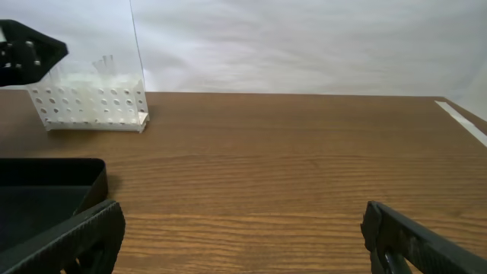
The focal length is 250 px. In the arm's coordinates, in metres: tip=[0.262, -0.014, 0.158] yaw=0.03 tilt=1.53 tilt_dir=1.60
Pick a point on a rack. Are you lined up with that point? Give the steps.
Rack: pixel (90, 99)
Going straight down, the gripper lands: below the picture
Error right in the picture ≈ -0.268 m
Error up in the picture ≈ 0.331 m
Picture right, in the arm's axes = (cos(yaw), sin(yaw)) = (cos(0.03), sin(0.03)) = (1.000, 0.030)
Picture up, in the arm's axes = (-sin(yaw), cos(yaw)) = (-0.030, 1.000)
Move = error right × picture right + error up × picture up = -0.268 × (1.000, 0.030) + 0.331 × (-0.030, 1.000) = (-0.278, 0.323) m
Goal = tip + move = (0.262, -0.014) + (-0.278, 0.323) = (-0.016, 0.309) m
Distance to move = √((-0.278)² + 0.323²) = 0.426 m
Lined up (within 0.02 m)? 0.426 ≥ 0.02, so no
